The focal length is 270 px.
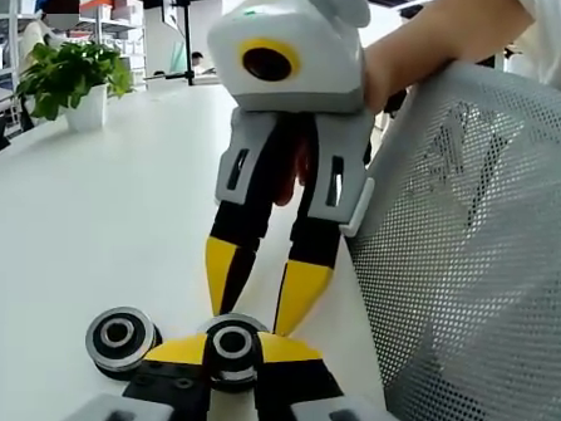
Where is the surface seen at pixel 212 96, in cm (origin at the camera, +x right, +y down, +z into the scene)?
(-29.0, -51.4, 108.0)

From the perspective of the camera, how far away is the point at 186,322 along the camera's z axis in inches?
5.69

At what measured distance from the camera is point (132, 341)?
0.353ft

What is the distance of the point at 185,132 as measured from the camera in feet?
1.69

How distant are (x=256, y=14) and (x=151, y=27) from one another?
20.322ft

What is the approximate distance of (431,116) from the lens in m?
0.19

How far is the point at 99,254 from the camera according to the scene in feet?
0.60

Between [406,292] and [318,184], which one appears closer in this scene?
[318,184]

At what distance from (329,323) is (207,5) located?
6.22 metres

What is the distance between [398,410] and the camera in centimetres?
11.0

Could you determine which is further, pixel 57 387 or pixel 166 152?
pixel 166 152

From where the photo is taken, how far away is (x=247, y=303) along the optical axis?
164mm

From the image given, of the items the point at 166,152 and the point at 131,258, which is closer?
the point at 131,258

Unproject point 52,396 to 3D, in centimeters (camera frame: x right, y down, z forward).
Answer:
(-12.0, 10.5, 7.6)

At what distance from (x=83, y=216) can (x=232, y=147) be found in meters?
0.20

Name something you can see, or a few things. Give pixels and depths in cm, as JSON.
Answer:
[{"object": "potted plant", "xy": [73, 78], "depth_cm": 47.6}]

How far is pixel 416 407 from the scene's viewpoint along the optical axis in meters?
0.10

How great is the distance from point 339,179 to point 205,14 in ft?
20.06
